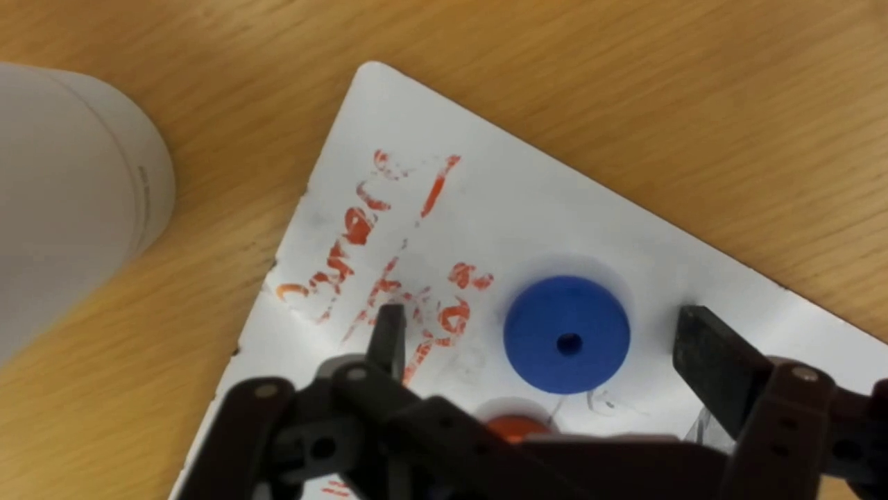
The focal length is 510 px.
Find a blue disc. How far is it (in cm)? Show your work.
Location: (565, 335)
Endpoints: (504, 334), (629, 334)
Span in the image = 629 − 504 = 125 px
Physical span ≈ 3.8 cm
Distance from the camera = focal length × physical span ÷ span in the image = 510 × 3.8 ÷ 125 = 15.5 cm
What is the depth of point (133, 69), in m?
0.150
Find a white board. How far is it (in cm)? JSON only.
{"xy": [445, 216], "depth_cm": 15.3}
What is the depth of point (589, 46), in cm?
14.2
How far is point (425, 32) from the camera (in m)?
0.143
